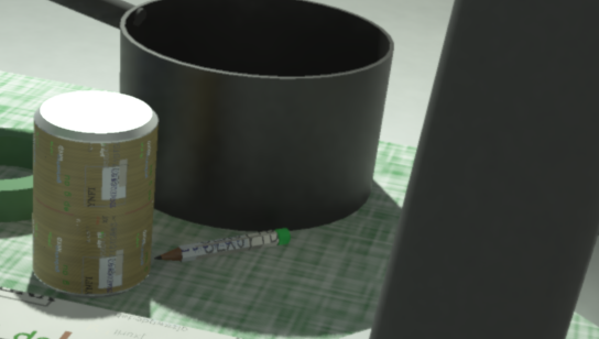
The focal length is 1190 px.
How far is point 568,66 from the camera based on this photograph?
0.327 metres

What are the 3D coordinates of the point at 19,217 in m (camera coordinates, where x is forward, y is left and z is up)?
(0.808, 0.191, -0.033)

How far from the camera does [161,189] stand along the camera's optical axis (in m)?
0.836

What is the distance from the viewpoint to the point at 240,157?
2.637 ft

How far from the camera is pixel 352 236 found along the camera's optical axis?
0.838 metres

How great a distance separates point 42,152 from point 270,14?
1.044 feet

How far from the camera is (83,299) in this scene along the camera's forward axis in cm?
72.4

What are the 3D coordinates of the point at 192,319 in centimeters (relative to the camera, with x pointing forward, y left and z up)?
(71.6, 6.4, -9.0)

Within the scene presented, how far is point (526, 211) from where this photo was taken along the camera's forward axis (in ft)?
1.119

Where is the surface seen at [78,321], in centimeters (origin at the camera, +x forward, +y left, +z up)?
(62.8, 11.7, -8.1)

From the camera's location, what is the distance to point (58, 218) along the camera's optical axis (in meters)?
0.704

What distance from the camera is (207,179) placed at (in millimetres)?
815

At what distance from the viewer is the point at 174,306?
72.8cm
